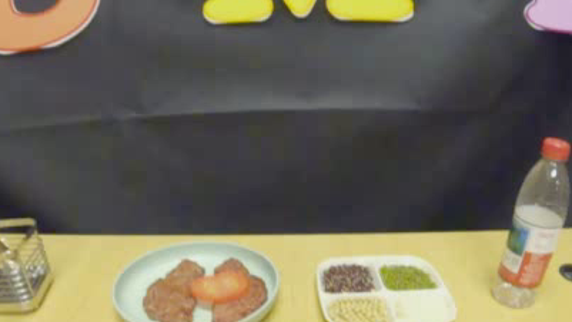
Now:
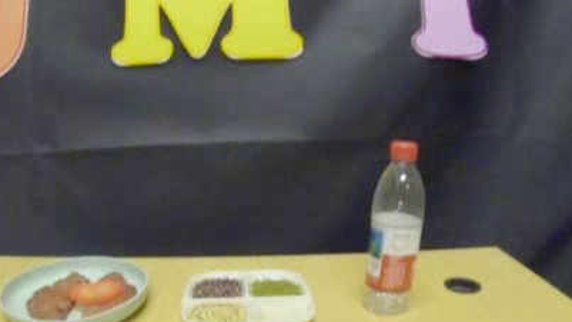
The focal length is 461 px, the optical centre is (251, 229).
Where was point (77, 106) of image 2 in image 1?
[165, 66]
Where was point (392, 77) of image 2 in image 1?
[503, 48]
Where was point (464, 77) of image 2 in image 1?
[567, 52]
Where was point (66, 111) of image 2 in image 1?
[154, 75]
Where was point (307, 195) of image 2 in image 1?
[417, 166]
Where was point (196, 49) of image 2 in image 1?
[299, 7]
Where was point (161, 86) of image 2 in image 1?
[261, 46]
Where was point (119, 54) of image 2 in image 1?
[211, 11]
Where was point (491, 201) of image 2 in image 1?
out of view
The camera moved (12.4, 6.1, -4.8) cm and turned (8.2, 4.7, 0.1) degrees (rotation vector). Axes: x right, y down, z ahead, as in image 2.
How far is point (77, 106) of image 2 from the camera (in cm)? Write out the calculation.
Same point in image 1: (165, 66)
Lens distortion: too large to triangulate
Depth ≈ 79.0 cm
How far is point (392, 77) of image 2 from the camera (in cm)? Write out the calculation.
Same point in image 1: (503, 48)
Lens distortion: too large to triangulate
Depth ≈ 79.4 cm
